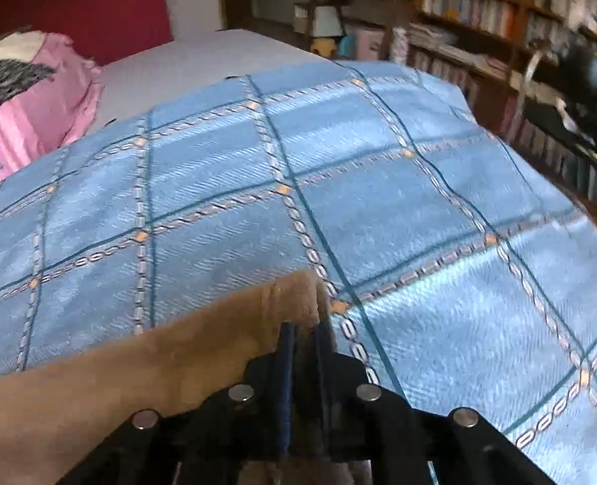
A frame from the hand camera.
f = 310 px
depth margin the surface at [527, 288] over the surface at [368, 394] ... 4 inches.
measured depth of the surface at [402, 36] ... 69 inches.
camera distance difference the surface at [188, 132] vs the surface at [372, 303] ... 5 inches.
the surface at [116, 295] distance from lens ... 8 inches.
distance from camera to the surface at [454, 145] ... 11 inches.
